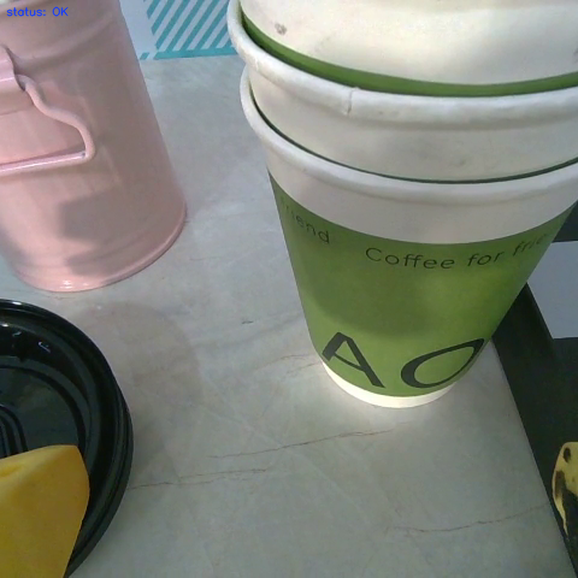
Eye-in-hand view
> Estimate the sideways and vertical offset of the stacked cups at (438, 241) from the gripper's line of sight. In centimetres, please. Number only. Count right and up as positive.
[+2.4, +4.0]
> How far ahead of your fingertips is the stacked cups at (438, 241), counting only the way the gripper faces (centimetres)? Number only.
2.1
